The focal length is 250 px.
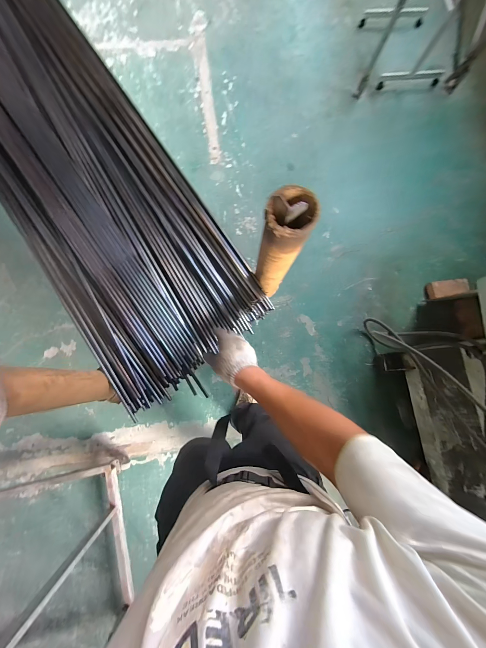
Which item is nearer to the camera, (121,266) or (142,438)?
(121,266)

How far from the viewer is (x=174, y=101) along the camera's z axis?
5.500 feet

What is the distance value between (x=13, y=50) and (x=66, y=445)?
163.2cm

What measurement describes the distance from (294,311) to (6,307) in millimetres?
1605

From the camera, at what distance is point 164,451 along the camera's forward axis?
4.385 feet

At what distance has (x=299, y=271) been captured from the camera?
1.51 metres

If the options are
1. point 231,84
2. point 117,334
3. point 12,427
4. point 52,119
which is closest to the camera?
point 117,334

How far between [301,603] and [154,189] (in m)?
0.94

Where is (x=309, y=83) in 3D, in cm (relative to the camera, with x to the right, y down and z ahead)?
(45.4, -163.8, 172.1)

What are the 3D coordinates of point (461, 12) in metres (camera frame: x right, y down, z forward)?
(1.361, -1.943, 1.570)

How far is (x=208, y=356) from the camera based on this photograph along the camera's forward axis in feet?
2.01

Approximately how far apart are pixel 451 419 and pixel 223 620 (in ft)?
4.72

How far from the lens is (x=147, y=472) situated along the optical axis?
4.321ft

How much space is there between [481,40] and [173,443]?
3108mm

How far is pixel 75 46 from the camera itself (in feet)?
2.82

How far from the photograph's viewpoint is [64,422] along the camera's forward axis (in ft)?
4.27

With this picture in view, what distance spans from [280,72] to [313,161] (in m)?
0.66

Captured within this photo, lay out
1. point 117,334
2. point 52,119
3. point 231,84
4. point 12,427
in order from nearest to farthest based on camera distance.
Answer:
point 117,334, point 52,119, point 12,427, point 231,84

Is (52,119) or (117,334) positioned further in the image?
(52,119)

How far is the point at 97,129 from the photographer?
814 mm

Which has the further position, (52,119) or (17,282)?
(17,282)

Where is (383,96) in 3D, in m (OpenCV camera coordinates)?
(1.007, -1.636, 1.811)

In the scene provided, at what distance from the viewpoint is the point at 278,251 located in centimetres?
48.4
